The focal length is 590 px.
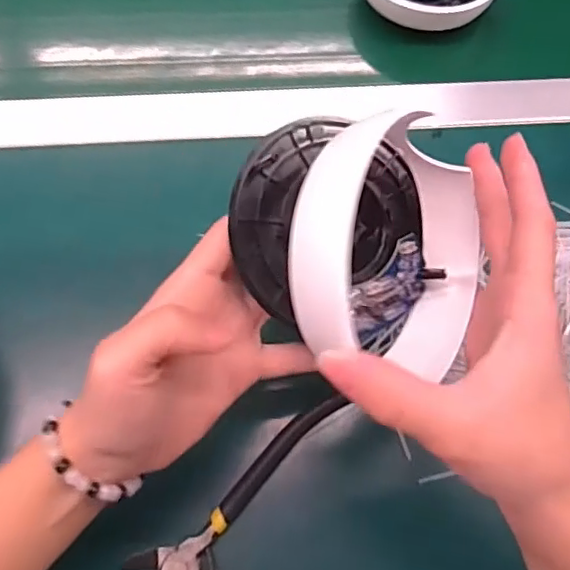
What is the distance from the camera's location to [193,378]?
261mm

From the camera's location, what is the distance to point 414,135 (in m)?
0.417

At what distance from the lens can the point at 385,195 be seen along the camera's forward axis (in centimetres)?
28.2

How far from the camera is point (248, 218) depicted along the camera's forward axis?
257mm

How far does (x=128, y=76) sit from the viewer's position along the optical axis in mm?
439

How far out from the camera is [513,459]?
191 mm

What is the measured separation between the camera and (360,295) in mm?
269

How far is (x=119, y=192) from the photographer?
15.49 inches

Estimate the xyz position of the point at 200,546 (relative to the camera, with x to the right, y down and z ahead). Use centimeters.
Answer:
(-3.9, 12.4, 31.8)

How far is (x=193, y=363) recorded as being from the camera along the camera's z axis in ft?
0.850
